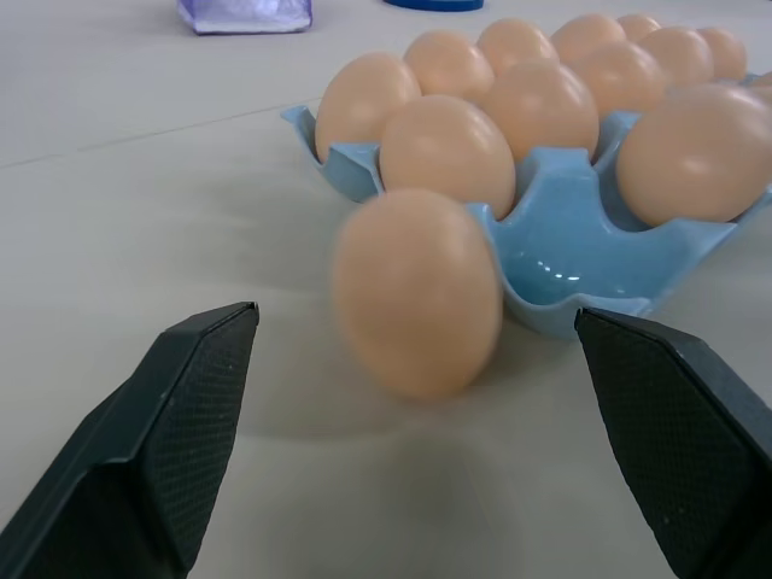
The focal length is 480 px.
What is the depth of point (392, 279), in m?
0.106
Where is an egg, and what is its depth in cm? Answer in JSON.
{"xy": [419, 290], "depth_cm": 10.5}
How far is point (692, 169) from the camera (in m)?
0.138
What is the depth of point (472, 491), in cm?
10.2
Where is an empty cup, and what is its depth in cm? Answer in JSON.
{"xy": [559, 276], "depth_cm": 15.0}
